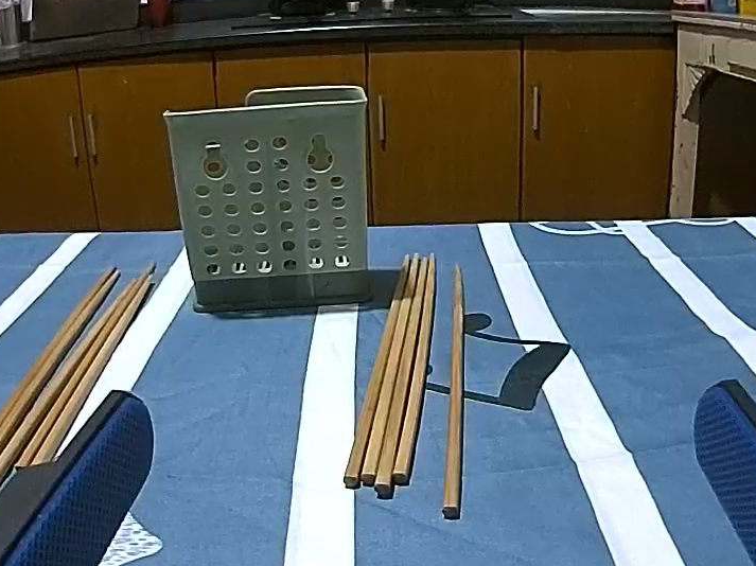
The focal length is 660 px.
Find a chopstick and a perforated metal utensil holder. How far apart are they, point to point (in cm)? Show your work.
Chopstick: at (458, 307), depth ≈ 45.3 cm
Perforated metal utensil holder: at (269, 178), depth ≈ 43.0 cm
Offset across the image ≈ 15.5 cm
Depth offset = 45.3 − 43.0 = 2.3 cm
Distance = √(offset across the image² + depth offset²) = √(15.5² + 2.3²) = 15.7 cm
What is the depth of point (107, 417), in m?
0.103
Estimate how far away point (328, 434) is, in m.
0.323
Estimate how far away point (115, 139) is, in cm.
159.9
